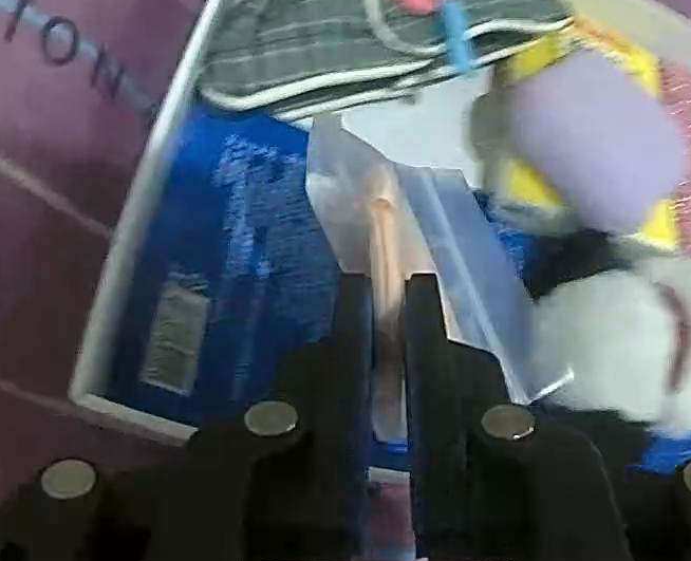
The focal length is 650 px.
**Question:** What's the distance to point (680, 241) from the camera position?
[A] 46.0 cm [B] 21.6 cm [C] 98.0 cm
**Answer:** B

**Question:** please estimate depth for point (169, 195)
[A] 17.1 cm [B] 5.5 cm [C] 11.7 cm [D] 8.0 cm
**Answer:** A

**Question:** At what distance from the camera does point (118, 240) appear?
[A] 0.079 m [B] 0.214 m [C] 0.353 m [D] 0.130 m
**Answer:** D

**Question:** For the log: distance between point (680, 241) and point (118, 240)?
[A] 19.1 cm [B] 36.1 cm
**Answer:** A

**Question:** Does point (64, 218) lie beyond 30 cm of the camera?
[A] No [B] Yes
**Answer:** A

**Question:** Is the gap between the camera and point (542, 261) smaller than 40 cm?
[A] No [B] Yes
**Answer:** B

